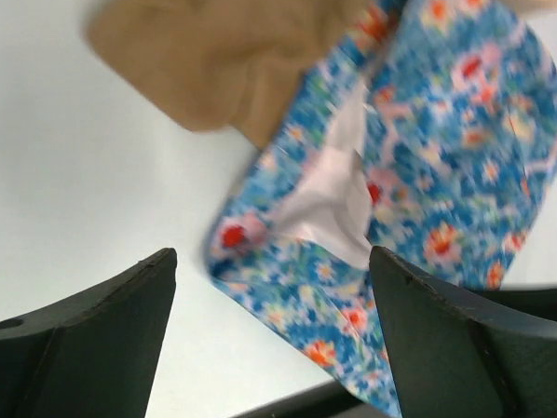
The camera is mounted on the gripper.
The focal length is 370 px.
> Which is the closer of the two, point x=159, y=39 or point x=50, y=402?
point x=50, y=402
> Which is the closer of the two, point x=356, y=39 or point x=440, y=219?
point x=356, y=39
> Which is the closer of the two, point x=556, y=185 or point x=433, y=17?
point x=433, y=17
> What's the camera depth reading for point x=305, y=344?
0.328 m
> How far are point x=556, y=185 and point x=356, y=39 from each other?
0.408 m
